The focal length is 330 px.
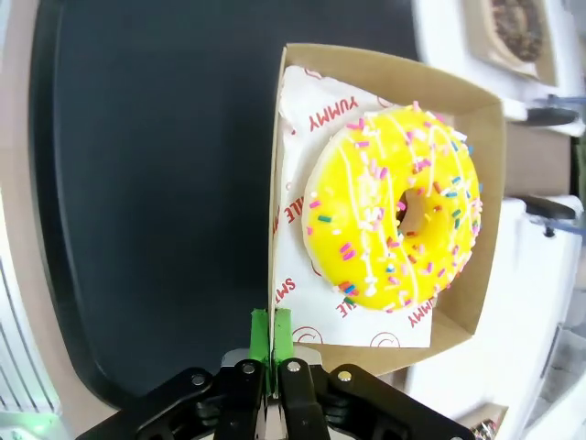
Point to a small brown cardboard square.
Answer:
(481,175)

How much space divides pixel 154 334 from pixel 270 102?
169 millimetres

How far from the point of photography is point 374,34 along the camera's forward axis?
186 millimetres

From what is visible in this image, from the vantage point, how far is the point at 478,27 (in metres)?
0.184

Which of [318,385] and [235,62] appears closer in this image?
[318,385]

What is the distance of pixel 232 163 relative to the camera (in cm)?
19.5

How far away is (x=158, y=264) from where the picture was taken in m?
0.200

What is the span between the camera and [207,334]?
212mm

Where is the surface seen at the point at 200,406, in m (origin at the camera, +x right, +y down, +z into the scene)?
(-0.025, 0.052, 0.086)

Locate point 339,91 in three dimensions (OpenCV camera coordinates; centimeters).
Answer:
(2.2, -6.0, 13.5)

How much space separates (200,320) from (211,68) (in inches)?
6.32

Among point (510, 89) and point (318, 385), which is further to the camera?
point (510, 89)

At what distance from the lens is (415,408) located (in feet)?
0.255

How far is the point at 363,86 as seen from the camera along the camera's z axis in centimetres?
13.7

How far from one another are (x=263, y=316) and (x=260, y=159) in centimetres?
10.0

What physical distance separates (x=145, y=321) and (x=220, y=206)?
9.4 centimetres

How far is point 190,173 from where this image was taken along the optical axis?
0.195m
